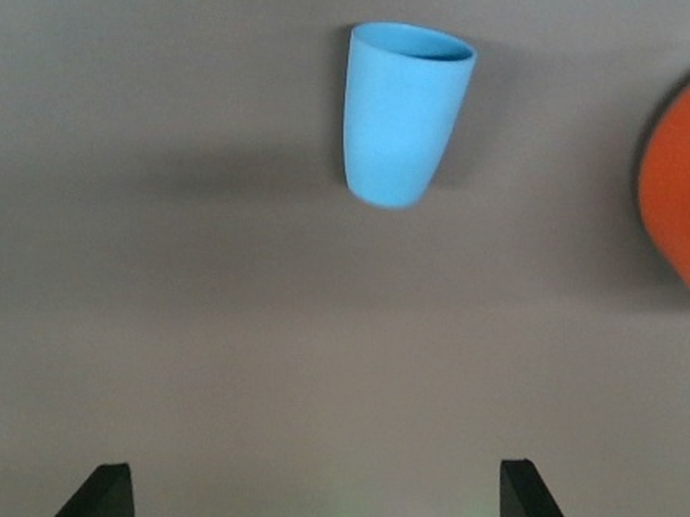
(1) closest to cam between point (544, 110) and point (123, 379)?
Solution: Pretty sure it's point (544, 110).
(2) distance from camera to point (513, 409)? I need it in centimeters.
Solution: Depth: 55.0cm.
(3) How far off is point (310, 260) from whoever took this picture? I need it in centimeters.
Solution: That's 49.9cm.
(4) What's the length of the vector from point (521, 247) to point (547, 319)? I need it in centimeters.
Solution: Around 7.1cm, point to point.
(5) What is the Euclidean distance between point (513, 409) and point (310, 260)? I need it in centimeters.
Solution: About 22.7cm apart.
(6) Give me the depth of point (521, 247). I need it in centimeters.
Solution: Close to 47.3cm.
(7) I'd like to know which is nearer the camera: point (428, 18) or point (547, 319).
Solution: It's point (428, 18).
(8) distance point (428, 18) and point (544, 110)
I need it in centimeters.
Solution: That's roughly 10.1cm.
